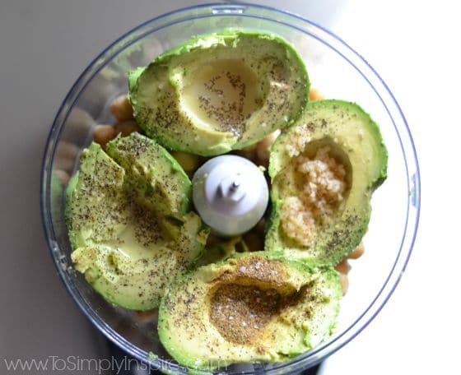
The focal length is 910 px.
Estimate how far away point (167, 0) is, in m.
0.50
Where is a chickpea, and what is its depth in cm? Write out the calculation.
Position in the image: (187, 160)
Edge pixels: (172, 152), (197, 167)
Apparent size = √((197 - 172)² + (167 - 152)²) = 29 px
True size ≈ 1.5 cm
Depth = focal length · true size / apparent size = 910 · 1.5 / 29 = 47.1 cm
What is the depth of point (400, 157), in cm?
47.9
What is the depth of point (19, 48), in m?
0.50
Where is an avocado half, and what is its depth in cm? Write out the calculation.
Position in the image: (249, 311)
Edge pixels: (158, 327), (341, 294)
Apparent size = √((341 - 158)² + (327 - 294)²) = 186 px
True size ≈ 8.9 cm
Depth = focal length · true size / apparent size = 910 · 8.9 / 186 = 43.5 cm
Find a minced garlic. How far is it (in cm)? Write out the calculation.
Position in the image: (313, 196)
Edge pixels: (295, 240), (329, 147)
Apparent size = √((329 - 295)² + (240 - 147)²) = 99 px
True size ≈ 4.9 cm
Depth = focal length · true size / apparent size = 910 · 4.9 / 99 = 45.0 cm
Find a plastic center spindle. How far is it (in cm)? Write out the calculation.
Position in the image: (230, 194)
Edge pixels: (217, 156), (242, 233)
Apparent size = √((242 - 217)² + (233 - 156)²) = 81 px
True size ≈ 3.9 cm
Depth = focal length · true size / apparent size = 910 · 3.9 / 81 = 43.8 cm
